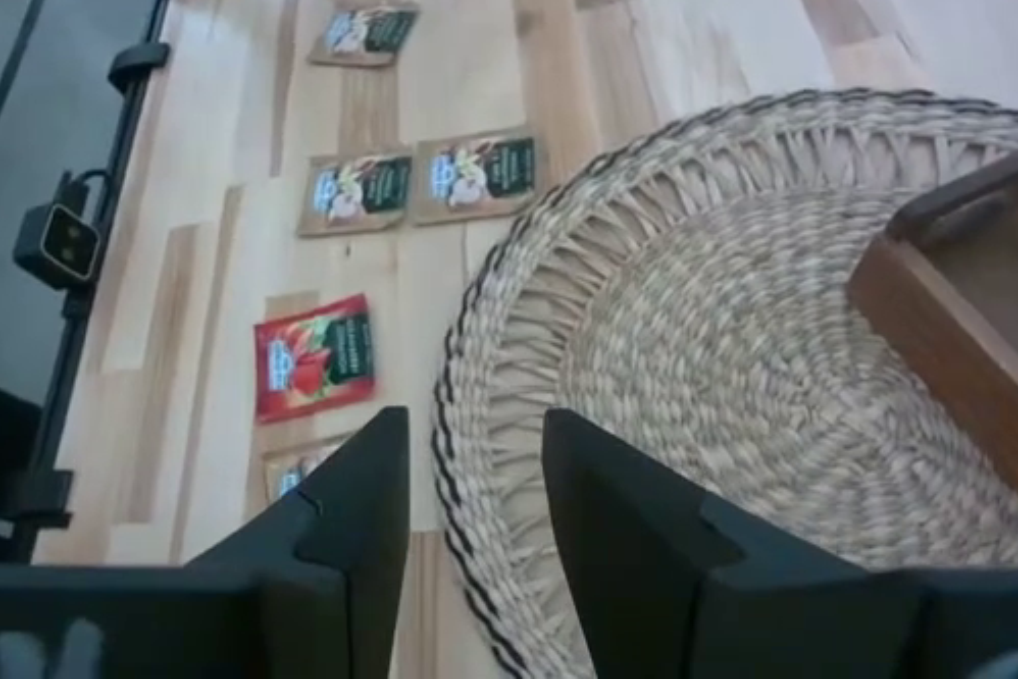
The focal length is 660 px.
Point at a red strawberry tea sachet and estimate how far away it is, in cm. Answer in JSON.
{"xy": [315, 343], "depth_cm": 39.5}
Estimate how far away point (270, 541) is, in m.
0.063
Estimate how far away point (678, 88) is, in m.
0.403
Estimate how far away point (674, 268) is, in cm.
34.8
